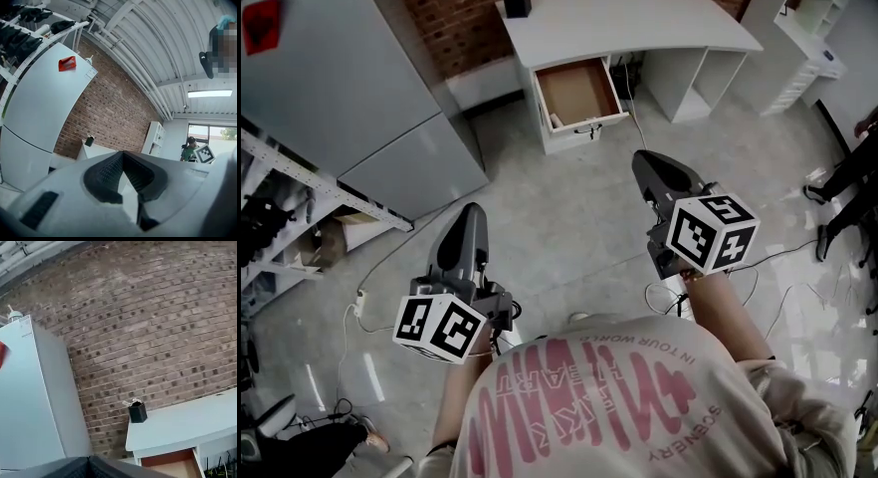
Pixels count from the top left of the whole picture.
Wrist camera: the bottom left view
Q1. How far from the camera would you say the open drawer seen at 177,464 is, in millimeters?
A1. about 715 millimeters

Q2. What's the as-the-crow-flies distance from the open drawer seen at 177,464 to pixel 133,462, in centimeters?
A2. about 57.1 centimeters

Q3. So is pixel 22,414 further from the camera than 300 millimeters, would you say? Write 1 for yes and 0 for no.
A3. 1

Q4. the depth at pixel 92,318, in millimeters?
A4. about 1342 millimeters

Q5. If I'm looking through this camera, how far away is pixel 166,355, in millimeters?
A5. about 1258 millimeters

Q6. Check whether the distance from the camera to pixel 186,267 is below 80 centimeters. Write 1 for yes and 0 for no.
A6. 0

